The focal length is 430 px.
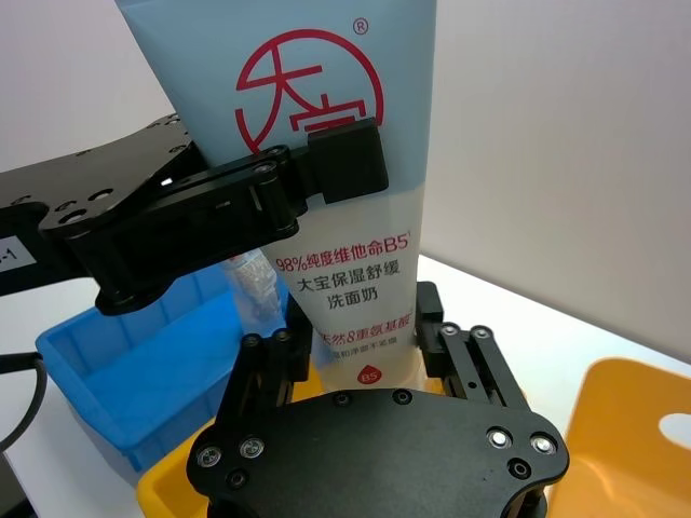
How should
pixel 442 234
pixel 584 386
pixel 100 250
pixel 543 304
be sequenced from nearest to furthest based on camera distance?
pixel 100 250, pixel 584 386, pixel 543 304, pixel 442 234

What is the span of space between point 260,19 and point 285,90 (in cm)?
1.9

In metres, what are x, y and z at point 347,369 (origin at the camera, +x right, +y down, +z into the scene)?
(0.000, 0.044, 0.167)

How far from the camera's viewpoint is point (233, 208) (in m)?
0.09

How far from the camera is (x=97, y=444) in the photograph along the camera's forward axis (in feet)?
1.27

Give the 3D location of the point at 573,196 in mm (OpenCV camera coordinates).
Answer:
(247, -67, 460)

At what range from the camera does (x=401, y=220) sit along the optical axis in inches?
5.44

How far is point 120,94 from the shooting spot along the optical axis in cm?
76.7

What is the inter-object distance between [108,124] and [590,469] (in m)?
0.90

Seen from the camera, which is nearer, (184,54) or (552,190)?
(184,54)

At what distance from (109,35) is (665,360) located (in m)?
0.90

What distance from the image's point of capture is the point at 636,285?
1.519 feet

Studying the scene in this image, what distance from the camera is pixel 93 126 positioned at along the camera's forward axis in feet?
2.58

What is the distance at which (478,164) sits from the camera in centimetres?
51.5

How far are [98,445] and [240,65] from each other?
415 mm

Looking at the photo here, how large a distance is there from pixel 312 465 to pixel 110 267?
66mm

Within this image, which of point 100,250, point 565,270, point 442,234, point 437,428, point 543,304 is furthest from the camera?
point 442,234

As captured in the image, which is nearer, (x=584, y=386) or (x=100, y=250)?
(x=100, y=250)

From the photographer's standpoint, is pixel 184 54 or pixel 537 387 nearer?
pixel 184 54

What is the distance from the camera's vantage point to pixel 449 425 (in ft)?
0.36

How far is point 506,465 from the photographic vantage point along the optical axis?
0.10m

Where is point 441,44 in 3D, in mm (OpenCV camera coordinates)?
(106, -241, 476)

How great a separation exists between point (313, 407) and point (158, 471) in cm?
23.4
